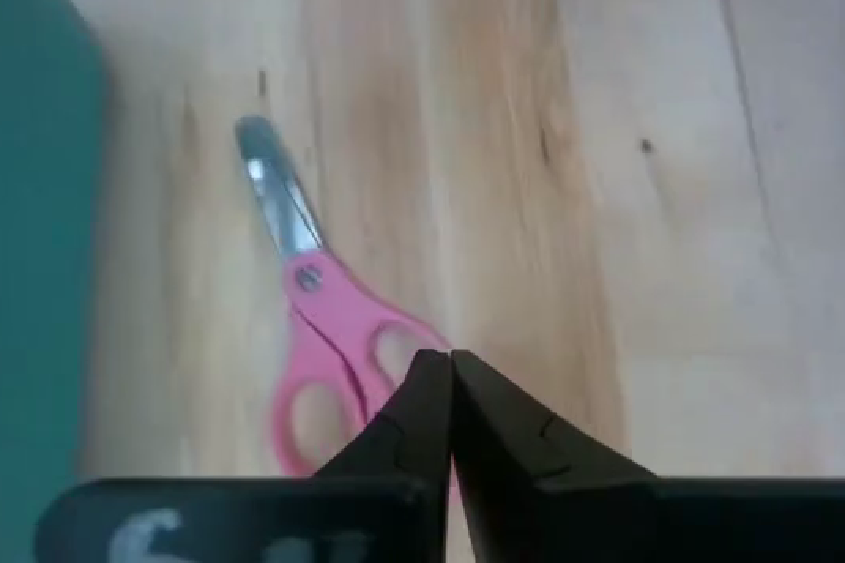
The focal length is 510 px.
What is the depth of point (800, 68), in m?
0.14
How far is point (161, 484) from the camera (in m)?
0.04
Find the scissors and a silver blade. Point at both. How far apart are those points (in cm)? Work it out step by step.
Scissors: pixel (339, 317), depth ~ 14.8 cm
Silver blade: pixel (270, 169), depth ~ 15.9 cm
Offset in the image plane ~ 5.1 cm
Depth offset = 15.9 - 14.8 = 1.1 cm
Total distance = sqrt(offset in the image plane**2 + depth offset**2) = sqrt(5.1**2 + 1.1**2) = 5.2 cm
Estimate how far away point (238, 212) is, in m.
0.16
